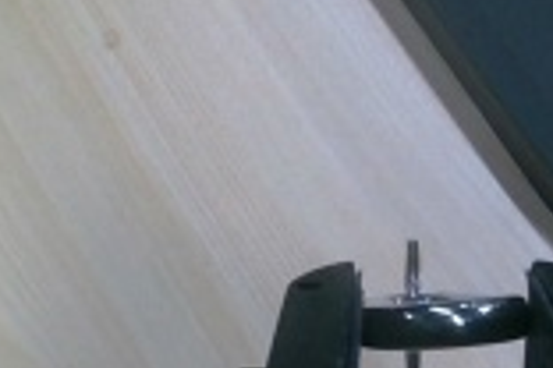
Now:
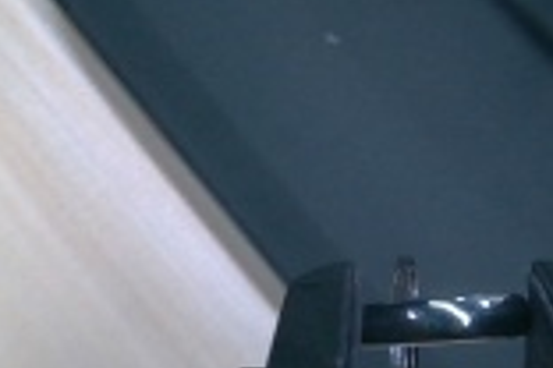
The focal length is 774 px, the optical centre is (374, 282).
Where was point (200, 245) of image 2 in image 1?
[383, 46]
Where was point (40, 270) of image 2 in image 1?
[231, 58]
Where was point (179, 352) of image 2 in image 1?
[355, 145]
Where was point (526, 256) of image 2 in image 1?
out of view
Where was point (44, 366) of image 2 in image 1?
[228, 147]
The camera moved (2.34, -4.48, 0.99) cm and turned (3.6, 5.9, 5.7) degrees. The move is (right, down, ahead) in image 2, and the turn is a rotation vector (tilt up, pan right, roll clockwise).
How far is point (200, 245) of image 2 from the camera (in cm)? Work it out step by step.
In image 1: (383, 46)
Lens distortion: small
With the camera's turn undone = (383, 46) rotated by (-3.6, -5.9, -5.7) degrees = (283, 101)
Parallax in y = 101 - 245 = -144 px
Pixels from centre = 101 - 282 = -181 px
Depth = (focal length × move down - pixels from centre × move ahead) / parallax = (774 × (-4.48) - (-181) × 0.99) / (-144) = (-3467.52 - (-179.19)) / (-144) = -3288.33 / (-144) = 22.8 cm
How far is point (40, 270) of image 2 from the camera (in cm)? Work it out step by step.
In image 1: (231, 58)
Lens distortion: small
With the camera's turn undone = (231, 58) rotated by (-3.6, -5.9, -5.7) degrees = (130, 124)
Parallax in y = 124 - 270 = -146 px
Pixels from centre = 124 - 282 = -158 px
Depth = (focal length × move down - pixels from centre × move ahead) / parallax = (774 × (-4.48) - (-158) × 0.99) / (-146) = (-3467.52 - (-156.42)) / (-146) = -3311.1 / (-146) = 22.7 cm
